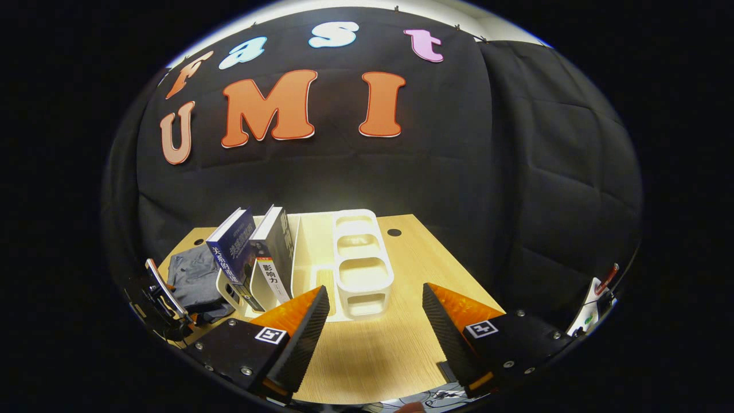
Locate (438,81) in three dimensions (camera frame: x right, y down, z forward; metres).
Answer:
(0.260, -0.548, 0.479)

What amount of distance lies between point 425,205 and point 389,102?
513mm

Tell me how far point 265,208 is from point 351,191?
1.185ft

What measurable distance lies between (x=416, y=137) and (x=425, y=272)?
1.686 ft

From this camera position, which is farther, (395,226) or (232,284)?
(395,226)

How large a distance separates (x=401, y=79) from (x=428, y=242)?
65.8cm

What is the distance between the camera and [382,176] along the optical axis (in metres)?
0.67

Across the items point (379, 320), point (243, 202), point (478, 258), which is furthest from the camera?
point (478, 258)

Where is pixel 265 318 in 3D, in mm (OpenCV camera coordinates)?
(-64, 75, 81)

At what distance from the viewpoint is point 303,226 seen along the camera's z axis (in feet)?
1.39

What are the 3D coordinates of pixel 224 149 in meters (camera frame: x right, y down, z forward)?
(-0.512, -0.247, 0.463)

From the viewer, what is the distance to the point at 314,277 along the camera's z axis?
1.452ft

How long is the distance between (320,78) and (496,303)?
0.88 metres

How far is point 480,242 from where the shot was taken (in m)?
0.79

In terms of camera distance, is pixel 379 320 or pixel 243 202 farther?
pixel 243 202

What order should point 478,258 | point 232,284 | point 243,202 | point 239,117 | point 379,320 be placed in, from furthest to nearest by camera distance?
point 478,258, point 243,202, point 239,117, point 379,320, point 232,284

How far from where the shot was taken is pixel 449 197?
792mm

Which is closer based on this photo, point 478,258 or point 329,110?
point 329,110

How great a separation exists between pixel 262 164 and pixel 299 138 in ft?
0.56

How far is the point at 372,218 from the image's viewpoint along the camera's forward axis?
416 mm

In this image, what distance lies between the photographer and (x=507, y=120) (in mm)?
499

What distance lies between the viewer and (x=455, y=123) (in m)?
0.58

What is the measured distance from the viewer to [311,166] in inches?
23.34
